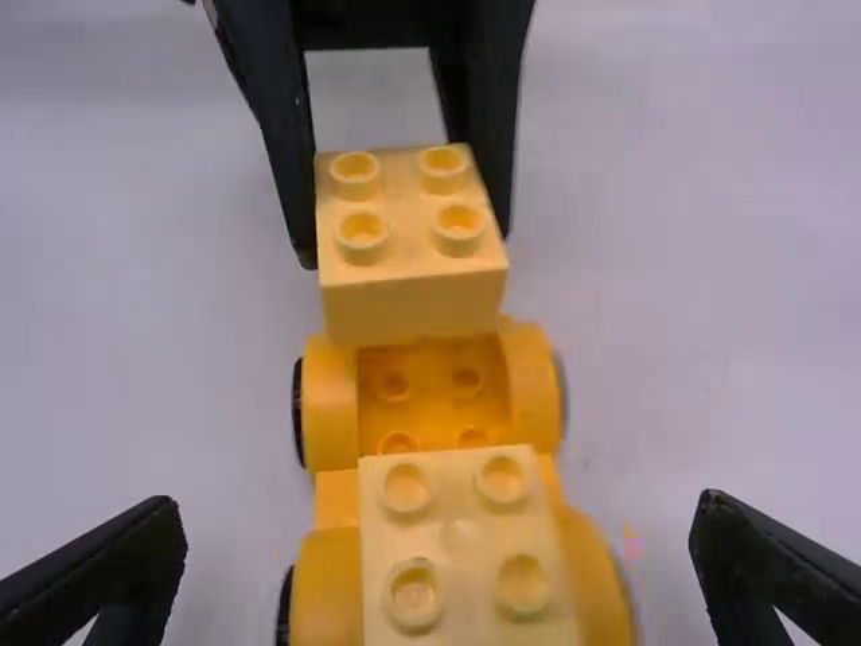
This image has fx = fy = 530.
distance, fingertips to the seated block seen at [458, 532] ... 0.9 cm.
